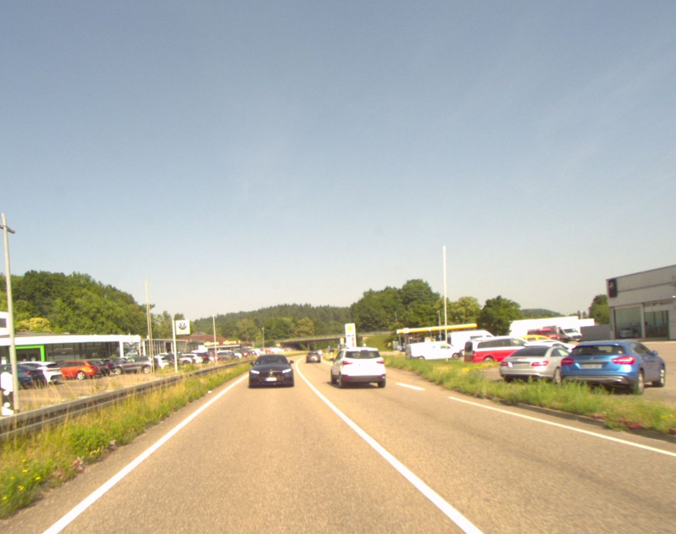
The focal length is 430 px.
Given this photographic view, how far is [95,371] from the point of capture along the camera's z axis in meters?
28.4

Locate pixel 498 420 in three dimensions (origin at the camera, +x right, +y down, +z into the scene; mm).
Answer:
(3506, 3460, 9842)

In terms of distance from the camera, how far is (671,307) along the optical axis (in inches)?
2273

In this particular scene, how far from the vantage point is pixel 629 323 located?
66.7 meters

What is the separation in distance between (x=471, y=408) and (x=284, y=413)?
503 cm

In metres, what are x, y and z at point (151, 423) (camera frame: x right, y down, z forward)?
(-3.96, 3.24, 8.12)

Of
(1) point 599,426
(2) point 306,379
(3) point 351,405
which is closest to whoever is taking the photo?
(1) point 599,426

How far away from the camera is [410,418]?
1005cm

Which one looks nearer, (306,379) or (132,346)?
(306,379)

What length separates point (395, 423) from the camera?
31.2ft

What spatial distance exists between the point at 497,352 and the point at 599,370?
1866 cm

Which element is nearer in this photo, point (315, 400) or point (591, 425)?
point (591, 425)

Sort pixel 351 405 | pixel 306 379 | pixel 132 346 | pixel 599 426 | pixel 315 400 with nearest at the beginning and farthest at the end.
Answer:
1. pixel 599 426
2. pixel 351 405
3. pixel 315 400
4. pixel 306 379
5. pixel 132 346

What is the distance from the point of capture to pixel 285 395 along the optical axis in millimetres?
15307

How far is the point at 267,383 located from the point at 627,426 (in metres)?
15.1

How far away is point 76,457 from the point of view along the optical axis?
16.6 ft

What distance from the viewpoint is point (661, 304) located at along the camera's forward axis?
59209 mm

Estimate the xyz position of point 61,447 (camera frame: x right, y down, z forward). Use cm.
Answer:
(-378, 239, 497)

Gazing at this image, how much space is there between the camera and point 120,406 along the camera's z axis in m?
8.36

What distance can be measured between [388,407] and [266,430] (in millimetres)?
4628

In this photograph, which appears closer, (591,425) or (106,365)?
(591,425)

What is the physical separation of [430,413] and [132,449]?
729cm

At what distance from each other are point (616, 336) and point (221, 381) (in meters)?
63.2
